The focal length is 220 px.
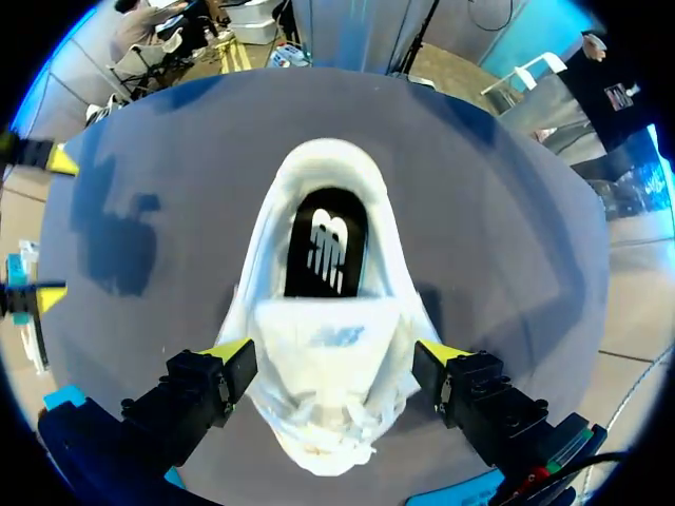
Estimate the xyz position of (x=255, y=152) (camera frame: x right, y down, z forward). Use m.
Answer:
(-0.087, -0.116, 0.213)

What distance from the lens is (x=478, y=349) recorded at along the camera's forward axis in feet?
0.685

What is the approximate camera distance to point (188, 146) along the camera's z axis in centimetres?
21.0

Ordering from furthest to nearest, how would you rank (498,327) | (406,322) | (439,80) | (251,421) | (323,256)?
(439,80)
(498,327)
(251,421)
(323,256)
(406,322)

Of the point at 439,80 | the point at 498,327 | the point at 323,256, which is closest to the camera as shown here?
the point at 323,256

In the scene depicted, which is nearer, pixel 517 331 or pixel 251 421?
pixel 251 421

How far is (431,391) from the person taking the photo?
0.075 metres

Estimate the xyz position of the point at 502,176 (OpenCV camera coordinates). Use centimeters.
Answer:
(22.9, -11.2, 22.8)

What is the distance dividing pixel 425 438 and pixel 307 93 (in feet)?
1.514

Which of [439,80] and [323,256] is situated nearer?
[323,256]

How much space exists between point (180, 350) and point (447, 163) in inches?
14.89

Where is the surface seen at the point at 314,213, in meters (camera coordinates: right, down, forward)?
(-0.015, -0.033, 0.162)

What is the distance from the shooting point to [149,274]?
0.647ft

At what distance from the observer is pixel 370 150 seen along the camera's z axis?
0.718 feet

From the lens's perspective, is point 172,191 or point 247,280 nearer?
point 247,280

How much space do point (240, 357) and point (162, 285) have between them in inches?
7.70

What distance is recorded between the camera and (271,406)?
111 millimetres

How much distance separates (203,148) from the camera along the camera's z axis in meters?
0.211

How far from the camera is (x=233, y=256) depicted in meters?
0.204

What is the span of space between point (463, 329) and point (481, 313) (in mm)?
30

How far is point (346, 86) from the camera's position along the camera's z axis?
0.225 meters

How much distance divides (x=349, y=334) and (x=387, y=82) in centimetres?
31.1

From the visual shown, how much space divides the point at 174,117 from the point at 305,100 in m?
0.199
